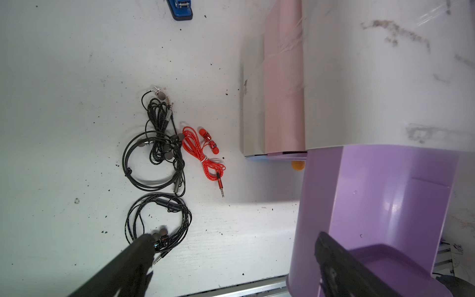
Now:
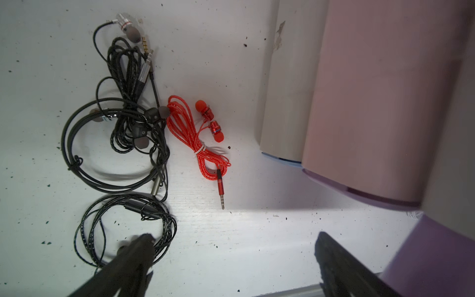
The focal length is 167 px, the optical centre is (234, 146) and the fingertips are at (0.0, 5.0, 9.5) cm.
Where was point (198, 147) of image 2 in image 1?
[203, 158]
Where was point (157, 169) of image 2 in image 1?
[177, 173]
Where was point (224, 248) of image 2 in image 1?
[227, 235]
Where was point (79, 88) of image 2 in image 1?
[130, 128]
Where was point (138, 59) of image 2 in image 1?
[165, 108]
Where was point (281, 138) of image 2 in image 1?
[253, 143]
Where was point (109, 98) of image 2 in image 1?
[151, 131]
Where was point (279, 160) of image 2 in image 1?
[256, 158]
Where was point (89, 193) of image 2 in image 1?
[133, 194]
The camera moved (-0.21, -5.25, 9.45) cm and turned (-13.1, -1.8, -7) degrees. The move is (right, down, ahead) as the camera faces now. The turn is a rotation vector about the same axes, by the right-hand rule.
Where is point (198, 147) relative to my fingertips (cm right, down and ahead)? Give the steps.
In image 1: (203, 158)
Lens distortion: small
Without the rotation = (203, 158) rotated by (13.1, 1.8, 7) degrees = (209, 116)
Disparity in y = 116 − 147 = -31 px
Pixels from centre = 116 − 146 = -30 px
Depth = (focal length × move down − pixels from centre × move ahead) / disparity = (167 × (-5.25) − (-30) × 9.45) / (-31) = (-876.75 − (-283.5)) / (-31) = -593.25 / (-31) = 19.1 cm
Right of the camera = (x − centre x) × depth / focal length = (198 − 234) × 19.1 / 167 = -4.1 cm
Down from the camera = (y − centre y) × depth / focal length = (147 − 146) × 19.1 / 167 = 0.1 cm
Offset = (right, down, depth) − fingertips = (-4.1, 0.1, 19.1) − (0.0, 5.0, 9.5) = (-4.1, -4.9, 9.6) cm
If I closed now, would that point be between the fingertips? no
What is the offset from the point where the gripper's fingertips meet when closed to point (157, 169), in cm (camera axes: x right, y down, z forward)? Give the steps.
In image 1: (177, 173)
Lens distortion: small
Without the rotation = (177, 173) rotated by (13.1, 1.8, 7) degrees = (183, 128)
Disparity in y = 128 − 169 = -41 px
Pixels from centre = 128 − 146 = -18 px
Depth = (focal length × move down − pixels from centre × move ahead) / disparity = (167 × (-5.25) − (-18) × 9.45) / (-41) = (-876.75 − (-170.1)) / (-41) = -706.65 / (-41) = 17.2 cm
Right of the camera ≈ -8.0 cm
Down from the camera ≈ 2.2 cm
Offset = (right, down, depth) − fingertips = (-8.0, 2.2, 17.2) − (0.0, 5.0, 9.5) = (-8.0, -2.8, 7.7) cm
If I closed now, would that point be between the fingertips? no
